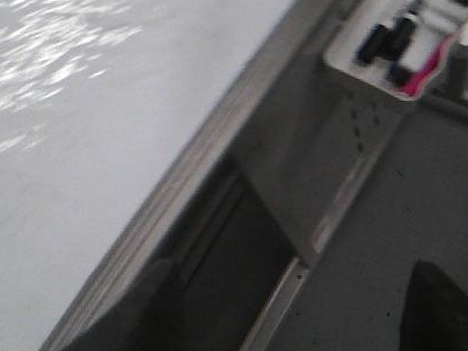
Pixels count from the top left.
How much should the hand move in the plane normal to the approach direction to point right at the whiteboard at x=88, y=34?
It's 3.4 inches to the left and 1.1 inches up in the gripper's frame.
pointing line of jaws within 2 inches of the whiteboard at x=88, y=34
nope
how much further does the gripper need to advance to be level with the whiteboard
5.9 inches in the pointing direction.
